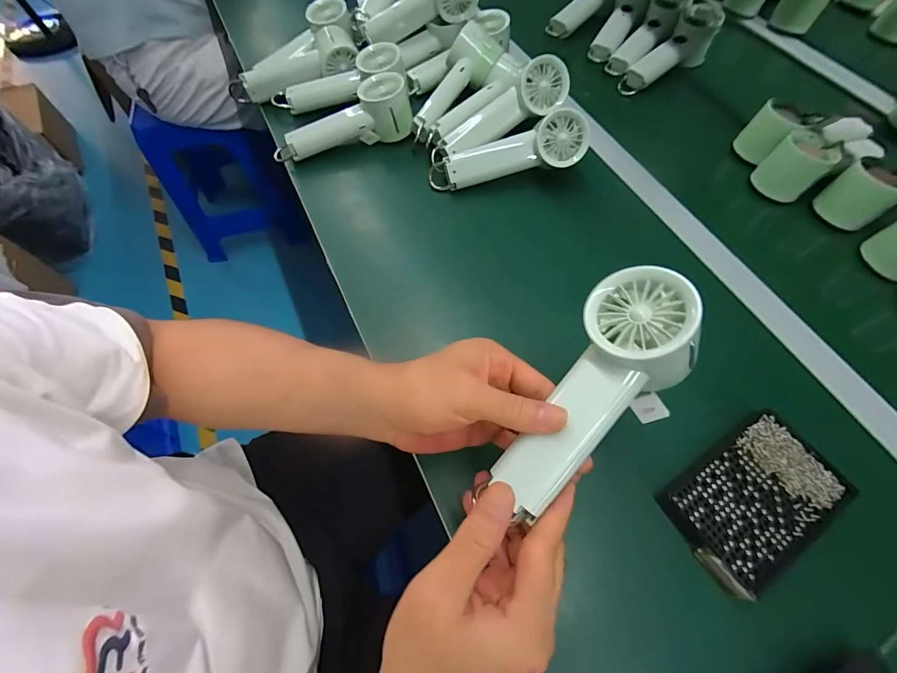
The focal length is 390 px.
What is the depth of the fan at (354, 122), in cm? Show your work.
Endpoints: (274, 154), (411, 127)
Actual size ≈ 19.1 cm
Apparent size = √((411 - 274)² + (154 - 127)²) = 140 px
Distance = focal length × actual size / apparent size = 390 × 19.1 / 140 = 53.2 cm
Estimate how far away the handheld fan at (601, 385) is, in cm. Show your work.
Endpoints: (490, 482), (695, 287)
Actual size ≈ 17.5 cm
Apparent size = √((695 - 490)² + (482 - 287)²) = 283 px
Distance = focal length × actual size / apparent size = 390 × 17.5 / 283 = 24.1 cm
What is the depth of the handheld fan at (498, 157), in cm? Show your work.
Endpoints: (431, 188), (587, 121)
Actual size ≈ 20.9 cm
Apparent size = √((587 - 431)² + (188 - 121)²) = 170 px
Distance = focal length × actual size / apparent size = 390 × 20.9 / 170 = 47.9 cm
